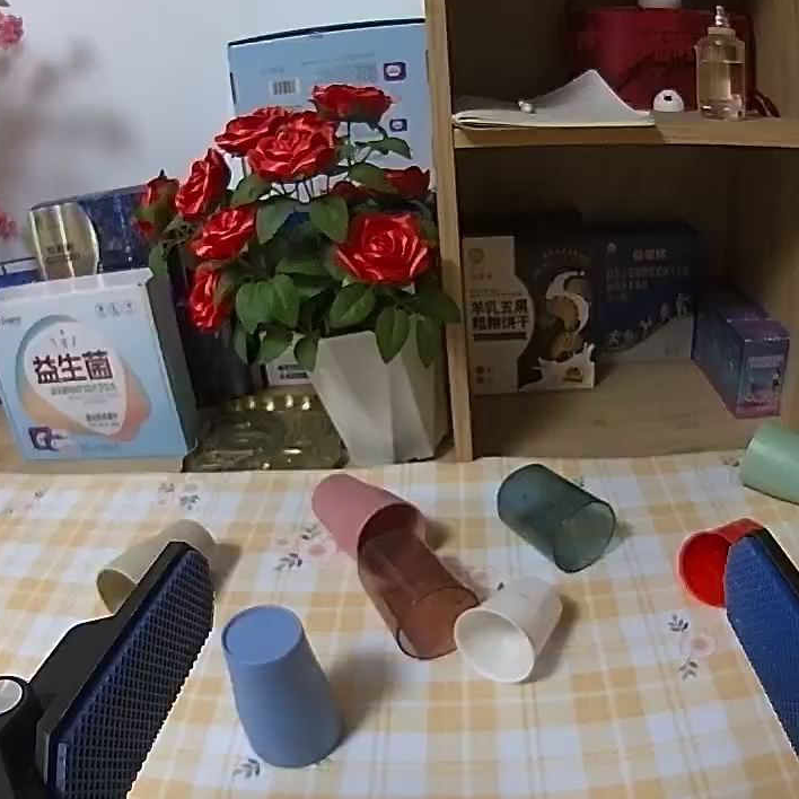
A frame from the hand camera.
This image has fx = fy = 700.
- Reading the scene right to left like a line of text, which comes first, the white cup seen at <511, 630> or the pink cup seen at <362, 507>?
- The white cup
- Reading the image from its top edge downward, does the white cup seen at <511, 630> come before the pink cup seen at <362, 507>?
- No
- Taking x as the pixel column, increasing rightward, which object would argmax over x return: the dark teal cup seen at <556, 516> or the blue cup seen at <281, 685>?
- The dark teal cup
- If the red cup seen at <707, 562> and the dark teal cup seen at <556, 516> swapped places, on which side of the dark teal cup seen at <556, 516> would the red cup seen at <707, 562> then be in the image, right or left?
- Left
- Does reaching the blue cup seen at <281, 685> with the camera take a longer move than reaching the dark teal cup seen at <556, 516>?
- No
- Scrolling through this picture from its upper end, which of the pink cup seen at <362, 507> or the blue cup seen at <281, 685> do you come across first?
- The pink cup
